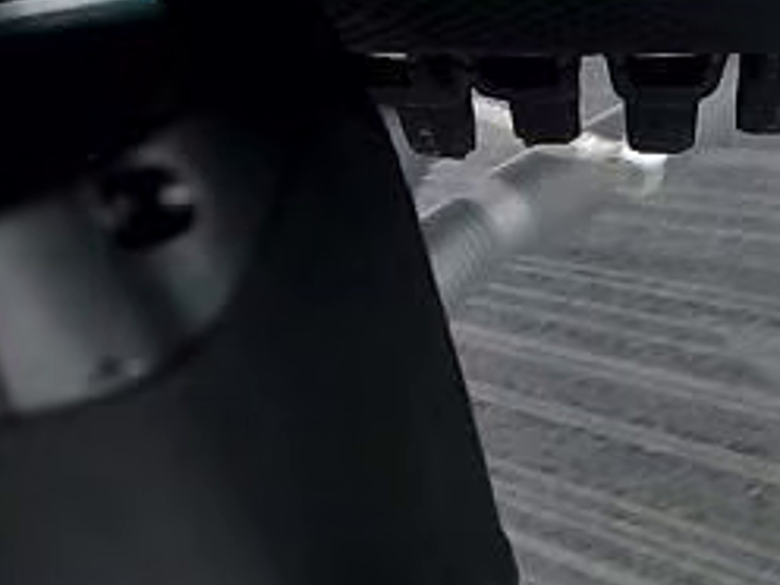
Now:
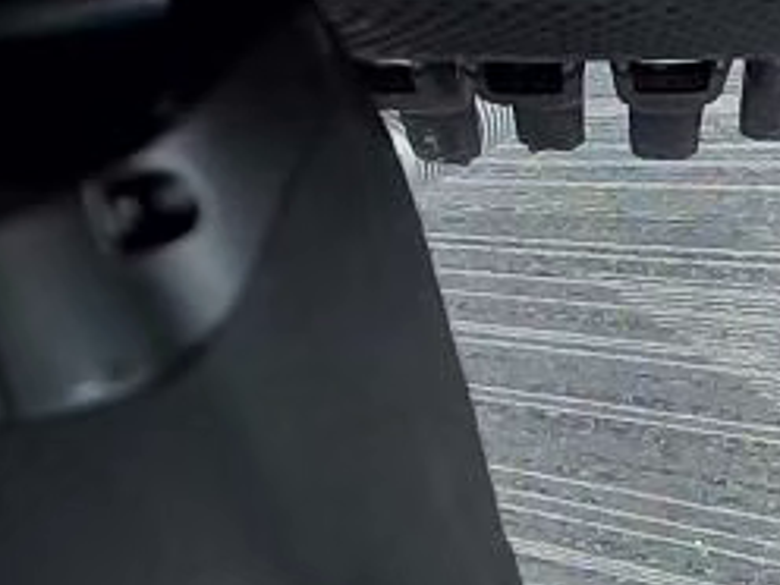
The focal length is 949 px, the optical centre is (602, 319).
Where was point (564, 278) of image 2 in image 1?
[673, 318]
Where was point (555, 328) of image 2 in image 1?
[659, 366]
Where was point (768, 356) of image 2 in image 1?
out of view
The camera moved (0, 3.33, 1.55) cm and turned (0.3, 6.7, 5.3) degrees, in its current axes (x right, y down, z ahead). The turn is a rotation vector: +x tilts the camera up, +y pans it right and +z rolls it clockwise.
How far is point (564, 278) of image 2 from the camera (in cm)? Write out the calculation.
In image 1: (673, 318)
Lens distortion: small
Without the rotation = (673, 318) rotated by (-0.3, -6.7, -5.3) degrees = (562, 322)
Shift in y = 322 - 278 = 44 px
Pixels from centre = 322 - 319 = 3 px
Depth = (focal length · move down - pixels from centre · move ahead) / shift = (949 · 3.33 - 3 · 1.55) / 44 = (3160.17 - 4.65) / 44 = 3155.52 / 44 = 71.7 cm
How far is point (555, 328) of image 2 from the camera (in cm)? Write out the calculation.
In image 1: (659, 366)
Lens distortion: small
Without the rotation = (659, 366) rotated by (-0.3, -6.7, -5.3) degrees = (552, 371)
Shift in y = 371 - 328 = 43 px
Pixels from centre = 371 - 319 = 52 px
Depth = (focal length · move down - pixels from centre · move ahead) / shift = (949 · 3.33 - 52 · 1.55) / 43 = (3160.17 - 80.6) / 43 = 3079.57 / 43 = 71.6 cm
